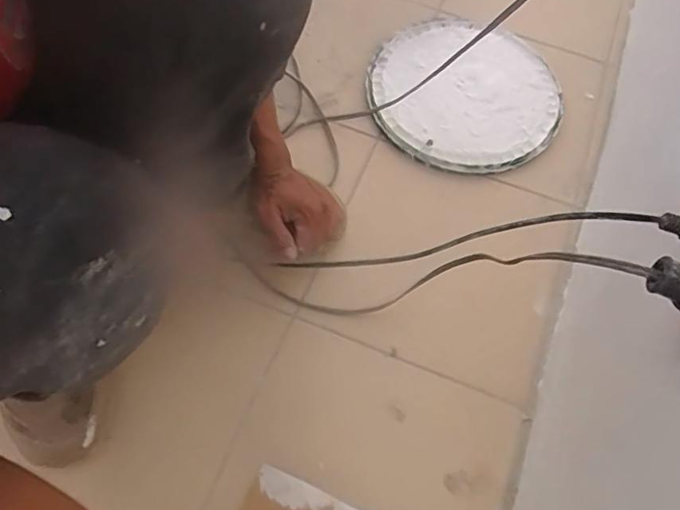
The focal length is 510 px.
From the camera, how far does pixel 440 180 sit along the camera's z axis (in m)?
0.750

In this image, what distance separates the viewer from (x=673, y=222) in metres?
0.352

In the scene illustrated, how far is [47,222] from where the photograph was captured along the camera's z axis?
0.203 meters

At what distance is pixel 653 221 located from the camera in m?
0.353

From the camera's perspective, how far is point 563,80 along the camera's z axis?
86.9 cm

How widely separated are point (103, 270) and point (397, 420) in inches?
18.23

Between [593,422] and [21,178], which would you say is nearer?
[21,178]

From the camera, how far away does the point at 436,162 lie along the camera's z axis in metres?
0.740

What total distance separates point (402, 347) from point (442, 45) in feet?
1.745

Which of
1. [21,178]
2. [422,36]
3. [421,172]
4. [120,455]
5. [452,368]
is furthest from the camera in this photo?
[422,36]

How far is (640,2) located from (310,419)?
1.028m

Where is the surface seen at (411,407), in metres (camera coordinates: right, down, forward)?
(0.085, 0.180, 0.610)

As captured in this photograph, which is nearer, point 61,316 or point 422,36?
point 61,316

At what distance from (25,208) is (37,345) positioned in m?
0.054

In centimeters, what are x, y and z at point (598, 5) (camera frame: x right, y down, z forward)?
(52.8, -51.0, 100.0)

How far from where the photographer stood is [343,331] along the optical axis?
64.9 cm

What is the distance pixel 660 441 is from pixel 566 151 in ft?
1.508

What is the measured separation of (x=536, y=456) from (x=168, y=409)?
1.378ft

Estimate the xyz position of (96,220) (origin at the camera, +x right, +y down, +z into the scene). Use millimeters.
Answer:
(-101, -15, 215)

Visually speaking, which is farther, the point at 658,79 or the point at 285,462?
the point at 658,79

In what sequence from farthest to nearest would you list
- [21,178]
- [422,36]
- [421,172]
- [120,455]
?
[422,36], [421,172], [120,455], [21,178]

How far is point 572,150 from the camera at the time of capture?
805 millimetres

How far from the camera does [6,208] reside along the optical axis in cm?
19.8
